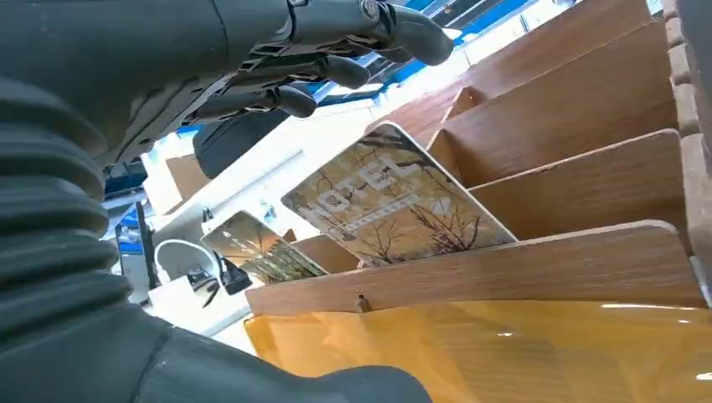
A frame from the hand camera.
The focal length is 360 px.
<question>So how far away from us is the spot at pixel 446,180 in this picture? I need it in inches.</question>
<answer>3.3 in</answer>
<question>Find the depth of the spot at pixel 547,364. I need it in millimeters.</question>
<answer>91 mm</answer>
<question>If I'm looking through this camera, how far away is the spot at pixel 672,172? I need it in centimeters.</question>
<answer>8.6 cm</answer>
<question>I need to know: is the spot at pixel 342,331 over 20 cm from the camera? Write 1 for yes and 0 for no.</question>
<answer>0</answer>
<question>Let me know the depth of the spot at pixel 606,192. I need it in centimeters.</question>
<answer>9.7 cm</answer>
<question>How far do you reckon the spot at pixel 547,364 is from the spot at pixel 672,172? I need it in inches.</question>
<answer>2.2 in</answer>
